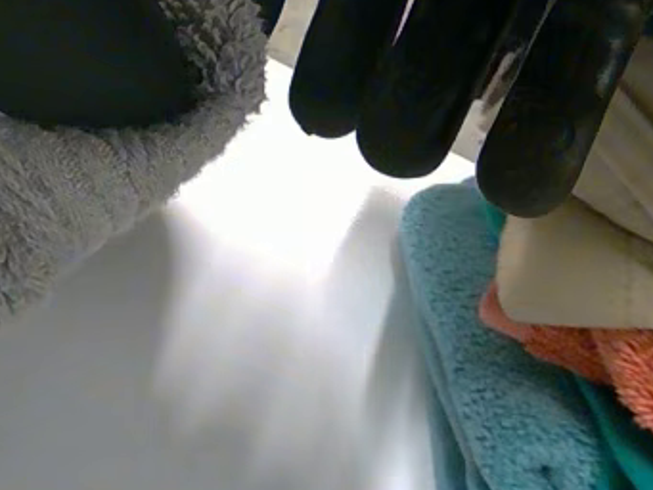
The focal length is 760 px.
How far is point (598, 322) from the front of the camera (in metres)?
0.189

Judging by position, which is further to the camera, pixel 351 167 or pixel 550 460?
pixel 351 167

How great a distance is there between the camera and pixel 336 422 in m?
0.255

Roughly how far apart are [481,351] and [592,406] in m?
0.044

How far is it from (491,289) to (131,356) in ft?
0.367

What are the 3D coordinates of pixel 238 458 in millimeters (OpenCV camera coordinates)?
(-26, 62, 222)

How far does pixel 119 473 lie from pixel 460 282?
14.3 centimetres

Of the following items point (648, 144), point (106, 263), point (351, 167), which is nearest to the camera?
point (648, 144)

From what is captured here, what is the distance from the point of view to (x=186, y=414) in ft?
0.745

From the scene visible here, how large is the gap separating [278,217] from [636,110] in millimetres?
221

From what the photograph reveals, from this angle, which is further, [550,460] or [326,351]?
[326,351]

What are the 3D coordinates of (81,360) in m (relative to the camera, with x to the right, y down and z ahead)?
(-0.073, 0.034, 0.225)

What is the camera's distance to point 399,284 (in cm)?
35.8

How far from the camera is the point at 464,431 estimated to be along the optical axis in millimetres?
237

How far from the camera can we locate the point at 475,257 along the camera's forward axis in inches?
11.74

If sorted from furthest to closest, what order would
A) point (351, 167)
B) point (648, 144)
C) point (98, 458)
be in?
point (351, 167)
point (98, 458)
point (648, 144)

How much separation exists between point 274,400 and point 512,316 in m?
0.085

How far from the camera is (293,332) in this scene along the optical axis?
0.943 ft

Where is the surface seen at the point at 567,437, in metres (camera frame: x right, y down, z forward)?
(0.065, 0.052, 0.210)

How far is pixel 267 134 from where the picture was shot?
45.5 cm

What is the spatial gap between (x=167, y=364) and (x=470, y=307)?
106 mm

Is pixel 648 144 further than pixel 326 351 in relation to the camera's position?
No

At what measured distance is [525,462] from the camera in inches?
8.54
